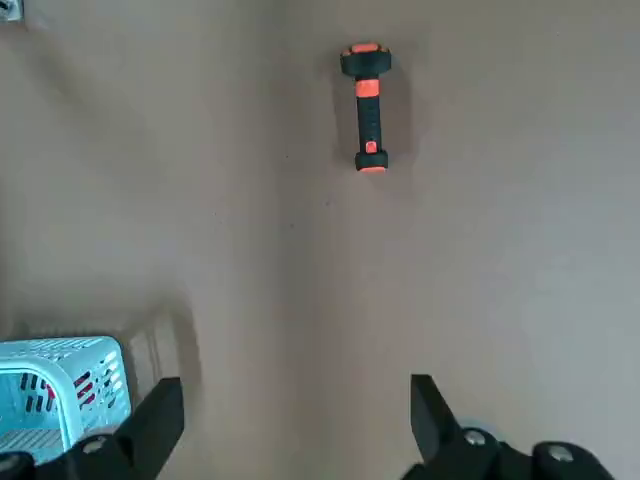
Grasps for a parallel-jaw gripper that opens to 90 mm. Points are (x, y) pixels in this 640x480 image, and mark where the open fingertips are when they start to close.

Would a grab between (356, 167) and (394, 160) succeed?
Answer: No

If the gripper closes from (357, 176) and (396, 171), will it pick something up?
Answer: No

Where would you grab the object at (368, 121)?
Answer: [[350, 111], [386, 110]]

